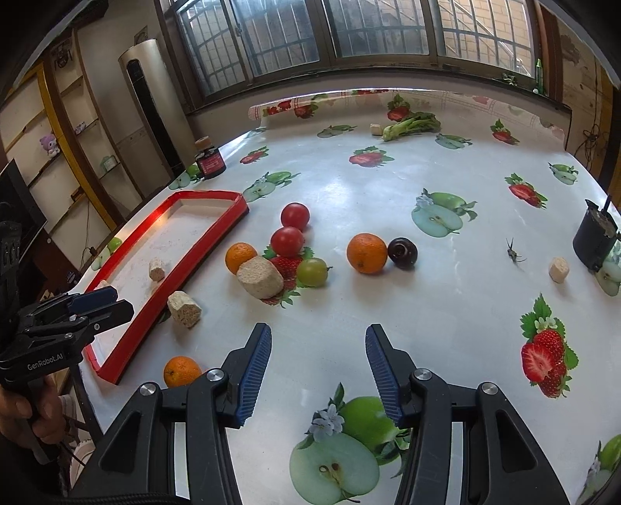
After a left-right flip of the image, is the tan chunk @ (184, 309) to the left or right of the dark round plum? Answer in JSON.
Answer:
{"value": "right"}
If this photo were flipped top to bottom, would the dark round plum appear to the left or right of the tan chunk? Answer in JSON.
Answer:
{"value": "right"}
